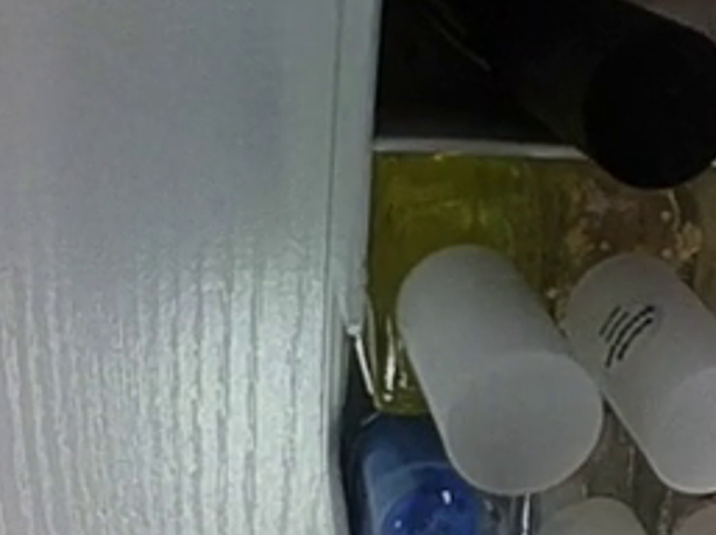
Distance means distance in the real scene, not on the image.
* **Euclidean the point at x=271, y=110–the point at x=246, y=121:** 0.4 centimetres
* **the point at x=246, y=121 depth beyond the point at x=374, y=221:** 3.0 centimetres
* **the point at x=363, y=215 distance from lens:** 11.3 centimetres
* **sensor-to-point at x=29, y=505 distance:** 16.4 centimetres
* **the point at x=34, y=391 to the point at x=363, y=215 dist:** 7.6 centimetres
* **the point at x=271, y=110 depth value:** 14.3 centimetres
* **camera depth of the point at x=34, y=391:** 15.6 centimetres
